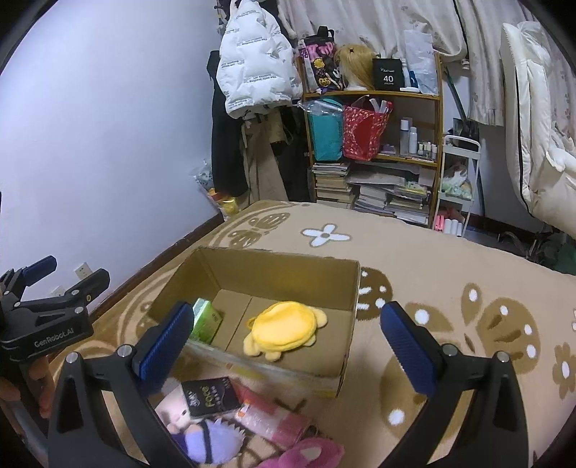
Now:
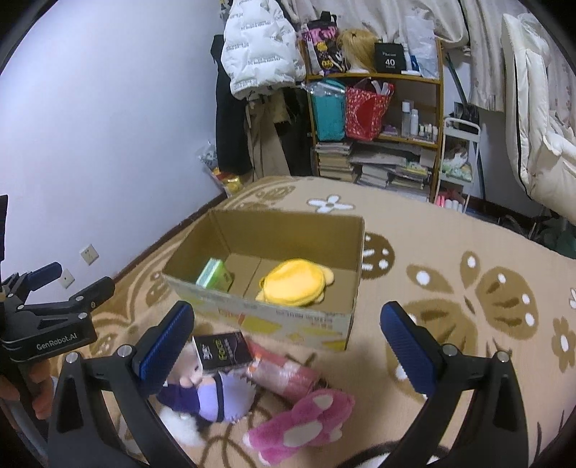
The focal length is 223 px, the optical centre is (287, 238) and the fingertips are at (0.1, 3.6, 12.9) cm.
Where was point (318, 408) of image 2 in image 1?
[305, 459]
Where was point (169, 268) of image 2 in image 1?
[154, 310]
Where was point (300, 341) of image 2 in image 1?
[289, 387]
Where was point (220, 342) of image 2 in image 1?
[207, 389]
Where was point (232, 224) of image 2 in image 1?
[220, 262]
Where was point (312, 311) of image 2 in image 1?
[302, 363]
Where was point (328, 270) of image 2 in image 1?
[320, 312]
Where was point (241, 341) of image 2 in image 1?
[229, 387]
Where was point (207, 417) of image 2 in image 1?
[195, 459]
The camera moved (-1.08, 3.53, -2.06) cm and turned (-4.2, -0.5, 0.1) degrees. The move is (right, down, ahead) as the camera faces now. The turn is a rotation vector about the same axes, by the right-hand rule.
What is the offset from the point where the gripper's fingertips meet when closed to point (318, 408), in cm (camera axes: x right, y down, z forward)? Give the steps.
Match in image 1: (305, 459)
Lens distortion: too large to triangulate
Depth ~ 16.3 cm
Right of the camera ~ 2.9 cm
Down from the camera ~ 15.9 cm
From the fingertips = (right, down, depth) - fingertips = (2.9, 15.9, 16.3) - (0.1, 3.6, 12.9) = (2.8, 12.3, 3.4) cm
Would closing now pinch that exact spot? no
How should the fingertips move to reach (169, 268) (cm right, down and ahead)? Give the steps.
Match in image 1: (154, 310)
Lens distortion: too large to triangulate
Depth ~ 27.1 cm
Right of the camera ~ -16.1 cm
Down from the camera ~ 4.1 cm
From the fingertips = (right, down, depth) - fingertips = (-16.1, 4.1, 27.1) - (0.1, 3.6, 12.9) = (-16.2, 0.5, 14.2) cm
Would closing now pinch that exact spot? no
